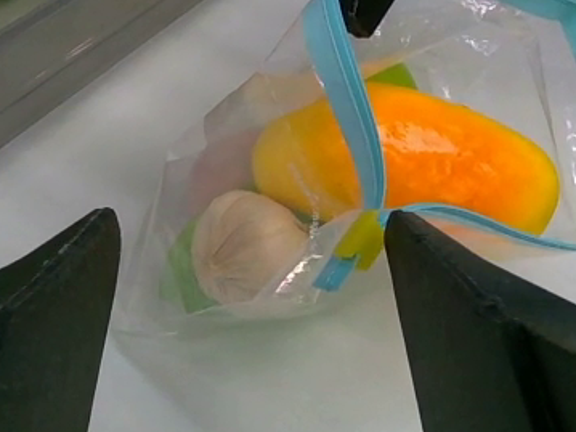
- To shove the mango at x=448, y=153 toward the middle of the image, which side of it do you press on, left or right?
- right
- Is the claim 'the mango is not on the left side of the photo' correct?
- yes
